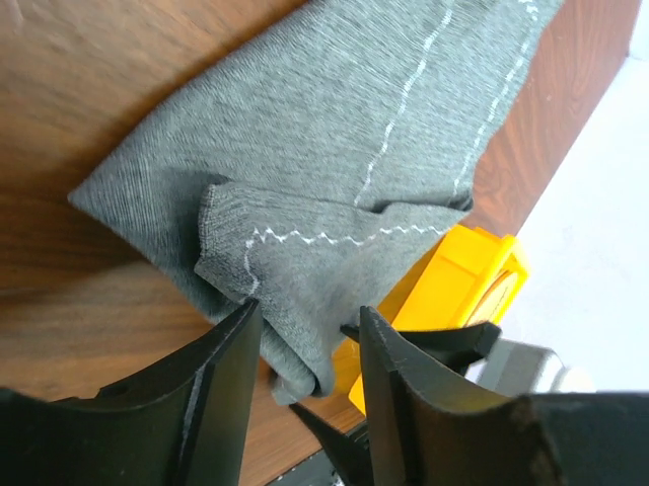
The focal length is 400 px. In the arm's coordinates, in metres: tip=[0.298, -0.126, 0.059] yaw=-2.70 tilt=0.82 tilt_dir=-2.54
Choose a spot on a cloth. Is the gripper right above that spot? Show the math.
Cloth: pixel (294, 179)
Spot straight below the gripper: (255, 270)
Gap right in the image ≈ 0.034 m
Gap up in the image ≈ 0.024 m
Image right, in the arm's axes = (cos(yaw), sin(yaw)) = (cos(-2.70), sin(-2.70)) = (-0.904, -0.427)
Image up, in the arm's axes = (-sin(yaw), cos(yaw)) = (0.427, -0.904)
Move = gap right × image right + gap up × image up = 0.034 × (-0.904, -0.427) + 0.024 × (0.427, -0.904) = (-0.020, -0.036) m
Target = tip + move = (0.298, -0.126) + (-0.020, -0.036) = (0.278, -0.162) m
Distance to move = √((-0.020)² + (-0.036)²) = 0.041 m
Lined up (within 0.02 m)? 0.041 ≥ 0.02, so no
